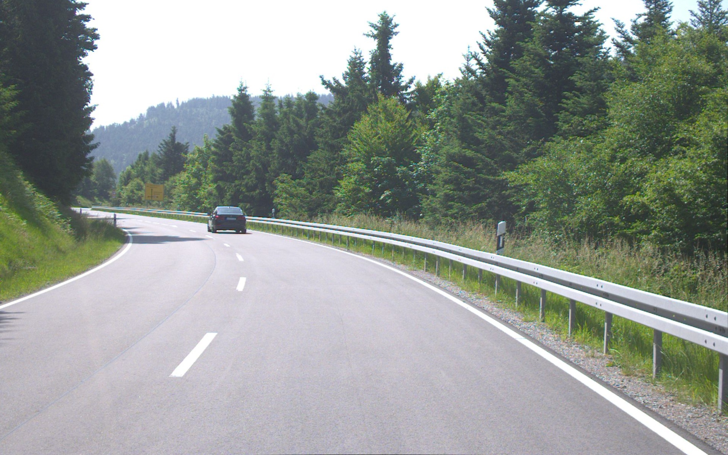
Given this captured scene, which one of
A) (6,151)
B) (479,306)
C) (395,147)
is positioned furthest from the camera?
(395,147)

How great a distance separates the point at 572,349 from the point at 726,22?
104 feet

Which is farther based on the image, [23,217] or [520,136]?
[520,136]

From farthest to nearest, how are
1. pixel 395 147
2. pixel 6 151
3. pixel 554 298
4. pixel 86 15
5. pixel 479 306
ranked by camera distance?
1. pixel 395 147
2. pixel 86 15
3. pixel 6 151
4. pixel 479 306
5. pixel 554 298

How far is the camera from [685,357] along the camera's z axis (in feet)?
39.2

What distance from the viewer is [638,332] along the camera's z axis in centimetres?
1347

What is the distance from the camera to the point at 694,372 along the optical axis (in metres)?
11.3

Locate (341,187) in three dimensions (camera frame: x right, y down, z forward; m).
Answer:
(-1.19, -2.12, 78.43)

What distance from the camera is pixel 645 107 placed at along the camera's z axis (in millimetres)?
35657

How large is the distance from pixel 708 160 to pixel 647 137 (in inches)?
318

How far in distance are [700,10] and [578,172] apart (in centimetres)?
1065

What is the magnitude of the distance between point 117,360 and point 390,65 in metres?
67.8

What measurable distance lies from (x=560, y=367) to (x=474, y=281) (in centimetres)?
1303

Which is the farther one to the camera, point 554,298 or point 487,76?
point 487,76

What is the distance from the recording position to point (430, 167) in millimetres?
68149

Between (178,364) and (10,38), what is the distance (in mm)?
52506

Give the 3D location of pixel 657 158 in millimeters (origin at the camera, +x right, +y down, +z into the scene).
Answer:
(7884, -1695, 34584)

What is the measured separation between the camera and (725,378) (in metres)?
10.4

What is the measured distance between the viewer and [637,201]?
33186mm

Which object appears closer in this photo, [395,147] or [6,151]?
[6,151]

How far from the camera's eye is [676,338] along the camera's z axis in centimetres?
1251

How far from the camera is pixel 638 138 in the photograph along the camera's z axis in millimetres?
36770

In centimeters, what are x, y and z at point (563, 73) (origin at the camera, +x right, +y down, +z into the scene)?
(783, -577, 5045)
